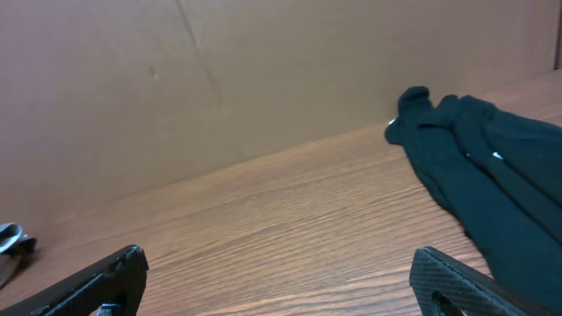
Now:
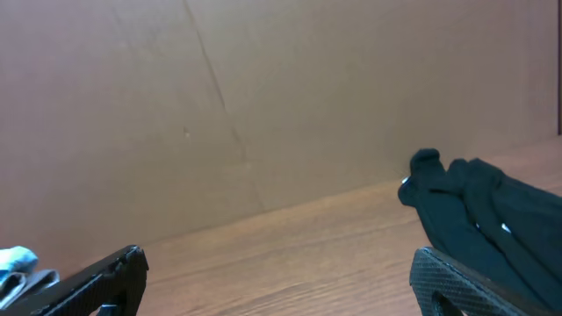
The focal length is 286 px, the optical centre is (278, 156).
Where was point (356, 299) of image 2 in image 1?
[337, 234]
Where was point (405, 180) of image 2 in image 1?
[392, 121]
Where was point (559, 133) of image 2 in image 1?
[556, 68]
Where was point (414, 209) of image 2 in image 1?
[401, 147]
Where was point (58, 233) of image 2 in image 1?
[24, 189]
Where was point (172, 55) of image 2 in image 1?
out of view
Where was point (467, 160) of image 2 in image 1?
[458, 96]
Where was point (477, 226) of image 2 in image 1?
[467, 155]
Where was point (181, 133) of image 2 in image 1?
[148, 73]
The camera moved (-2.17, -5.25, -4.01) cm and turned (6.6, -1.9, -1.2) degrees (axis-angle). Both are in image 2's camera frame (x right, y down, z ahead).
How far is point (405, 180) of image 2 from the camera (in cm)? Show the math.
Same point in image 1: (392, 121)
Lens distortion: small
Corrected for the turn = (392, 121) rotated by (-6.6, 1.9, 1.2) degrees = (403, 156)
Disparity in y = 156 - 180 = -24 px
Pixels from centre = 156 - 156 = 0 px
Depth = (focal length * move down - pixels from centre * move ahead) / disparity = (286 * (-5.25) - 0 * (-4.01)) / (-24) = (-1501.5 - 0) / (-24) = -1501.5 / (-24) = 62.6 cm
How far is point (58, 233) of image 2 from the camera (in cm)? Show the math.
Same point in image 1: (24, 189)
Lens distortion: small
Corrected for the turn = (24, 189) rotated by (-6.6, 1.9, 1.2) degrees = (35, 216)
Disparity in x = 35 - 58 = -23 px
Pixels from centre = 35 - 278 = -243 px
Depth = (focal length * move right - pixels from centre * move ahead) / disparity = (286 * (-2.17) - (-243) * (-4.01)) / (-23) = (-620.62 - 974.43) / (-23) = -1595.05 / (-23) = 69.3 cm
